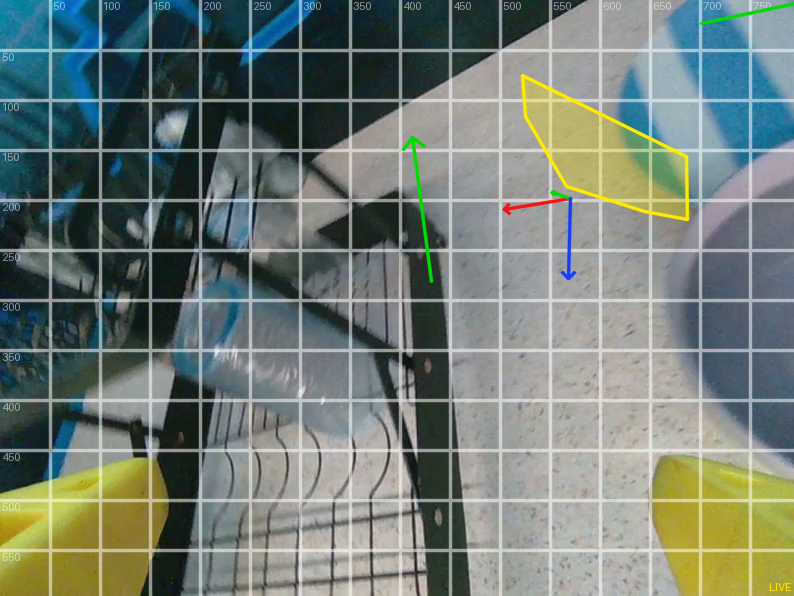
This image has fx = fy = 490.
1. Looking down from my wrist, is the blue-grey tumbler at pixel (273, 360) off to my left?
Yep.
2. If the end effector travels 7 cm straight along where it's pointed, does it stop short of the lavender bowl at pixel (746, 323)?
Yep.
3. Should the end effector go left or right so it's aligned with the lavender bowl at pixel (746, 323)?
Right.
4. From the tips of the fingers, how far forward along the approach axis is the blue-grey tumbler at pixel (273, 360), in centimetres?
Approximately 19.3 cm.
